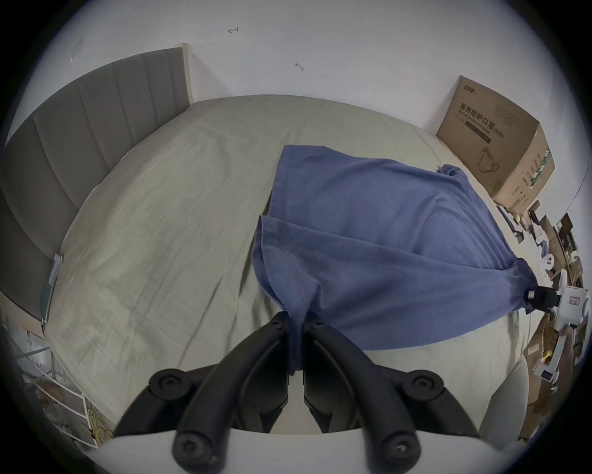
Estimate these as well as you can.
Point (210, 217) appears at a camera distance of twenty-three centimetres.
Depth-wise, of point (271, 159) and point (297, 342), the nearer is point (297, 342).
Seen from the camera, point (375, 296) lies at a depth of sixteen centimetres.
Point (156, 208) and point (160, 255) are ten centimetres apart.
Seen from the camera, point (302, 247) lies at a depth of nineteen centimetres.
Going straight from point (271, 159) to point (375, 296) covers twenty-nine centimetres.
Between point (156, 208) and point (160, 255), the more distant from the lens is point (156, 208).
